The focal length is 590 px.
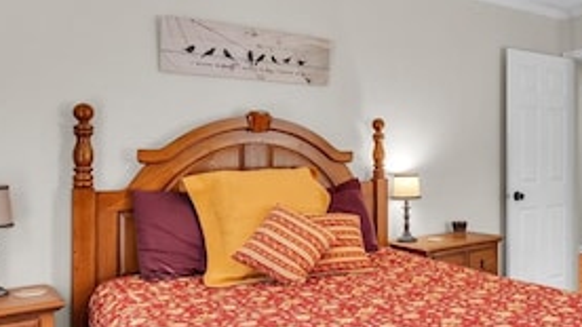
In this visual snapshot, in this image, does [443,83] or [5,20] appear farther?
[443,83]

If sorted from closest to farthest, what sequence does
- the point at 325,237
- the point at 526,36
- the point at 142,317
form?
the point at 142,317 → the point at 325,237 → the point at 526,36

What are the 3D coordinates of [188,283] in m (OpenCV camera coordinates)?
(-0.39, 0.51, 2.68)

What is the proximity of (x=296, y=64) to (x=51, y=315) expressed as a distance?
1741 millimetres

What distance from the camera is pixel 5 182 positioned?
9.60ft

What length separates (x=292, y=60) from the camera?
3490mm

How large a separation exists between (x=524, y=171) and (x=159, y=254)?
2705 millimetres

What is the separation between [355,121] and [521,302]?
1.90m

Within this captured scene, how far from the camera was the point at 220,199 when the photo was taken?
287 centimetres

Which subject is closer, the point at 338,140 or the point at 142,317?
the point at 142,317

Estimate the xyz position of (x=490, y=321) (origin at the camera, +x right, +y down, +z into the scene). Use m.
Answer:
(0.64, 0.51, 1.82)

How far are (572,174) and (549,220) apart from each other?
45 cm

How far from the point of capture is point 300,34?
352cm

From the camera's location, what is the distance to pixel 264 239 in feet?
8.72

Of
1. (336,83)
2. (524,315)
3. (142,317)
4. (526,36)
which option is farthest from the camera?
(526,36)

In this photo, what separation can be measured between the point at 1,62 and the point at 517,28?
10.9 feet

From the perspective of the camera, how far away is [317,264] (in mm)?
2713

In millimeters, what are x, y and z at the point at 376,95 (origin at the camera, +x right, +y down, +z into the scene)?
(561, -431, 3784)

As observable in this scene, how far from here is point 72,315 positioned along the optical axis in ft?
9.68

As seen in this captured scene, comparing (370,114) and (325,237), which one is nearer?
(325,237)

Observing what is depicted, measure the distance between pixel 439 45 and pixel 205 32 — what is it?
1628 mm

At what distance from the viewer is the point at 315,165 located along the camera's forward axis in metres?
3.46

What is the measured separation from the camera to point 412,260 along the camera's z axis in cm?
299
